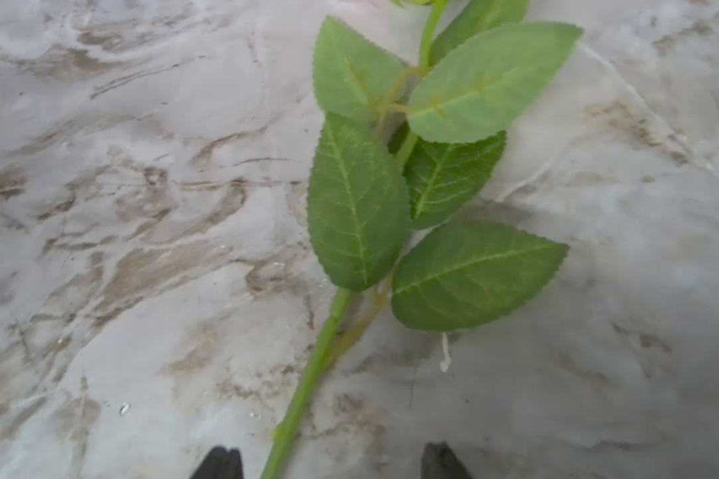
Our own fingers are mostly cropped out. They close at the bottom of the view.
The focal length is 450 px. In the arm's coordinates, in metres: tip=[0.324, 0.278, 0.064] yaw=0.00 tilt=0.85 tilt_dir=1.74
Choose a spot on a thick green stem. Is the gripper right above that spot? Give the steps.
Thick green stem: pixel (284, 435)
Spot straight below the gripper: (363, 447)
Offset right in the image: about -0.024 m
Offset up in the image: about 0.003 m
Image right, in the arm's axes = (cos(yaw), sin(yaw)) = (cos(0.00), sin(0.00)) = (1.000, 0.000)
Image up, in the arm's axes = (-sin(yaw), cos(yaw)) = (0.000, 1.000)
Move = offset right * image right + offset up * image up = -0.024 * (1.000, 0.000) + 0.003 * (0.000, 1.000) = (-0.024, 0.003) m
Goal = tip + move = (0.324, 0.278) + (-0.024, 0.003) = (0.300, 0.281) m
Distance to move = sqrt((-0.024)^2 + 0.003^2) = 0.024 m
Lined up (within 0.02 m)? 0.024 >= 0.02, so no
